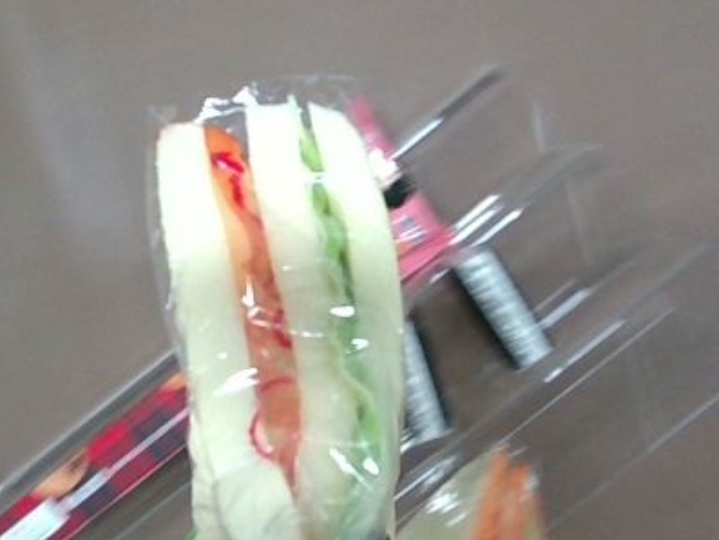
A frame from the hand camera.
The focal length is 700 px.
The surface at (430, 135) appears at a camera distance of 53.9 centimeters.
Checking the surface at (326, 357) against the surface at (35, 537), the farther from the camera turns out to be the surface at (35, 537).
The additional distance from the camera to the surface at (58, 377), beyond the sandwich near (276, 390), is 42.8 centimeters.
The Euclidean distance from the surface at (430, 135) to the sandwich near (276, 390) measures 43.3 centimeters.
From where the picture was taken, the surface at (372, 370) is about 13.6 centimeters away.
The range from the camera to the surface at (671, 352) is 54.9 centimeters.
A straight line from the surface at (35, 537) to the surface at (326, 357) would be 41.4 centimeters long.
